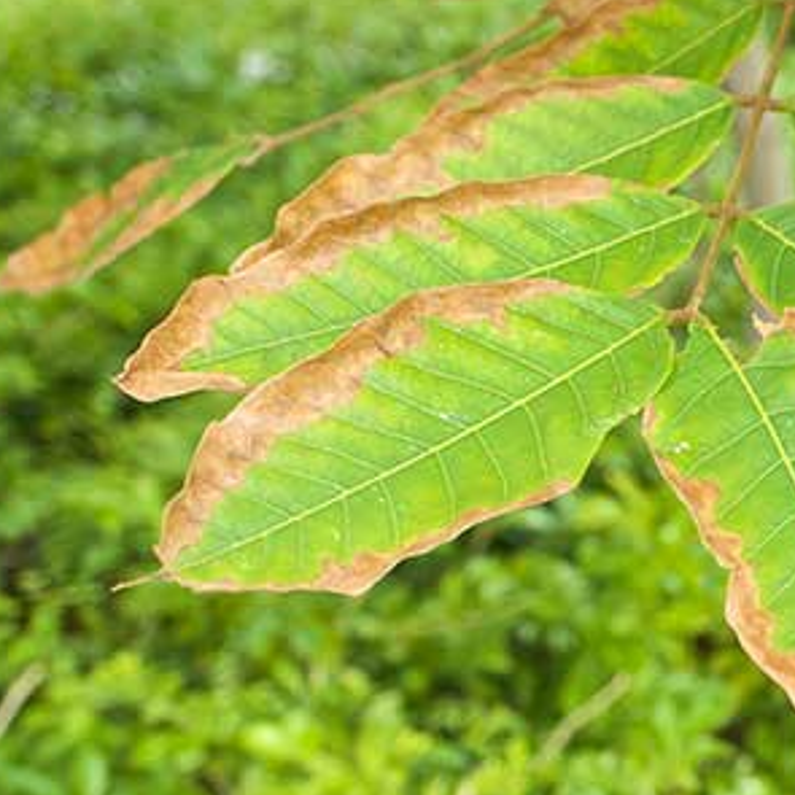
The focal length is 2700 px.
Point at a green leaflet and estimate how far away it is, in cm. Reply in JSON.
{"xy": [400, 268], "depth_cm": 55.6}
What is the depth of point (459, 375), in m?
0.535
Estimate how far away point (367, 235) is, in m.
0.556
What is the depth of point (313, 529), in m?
0.517
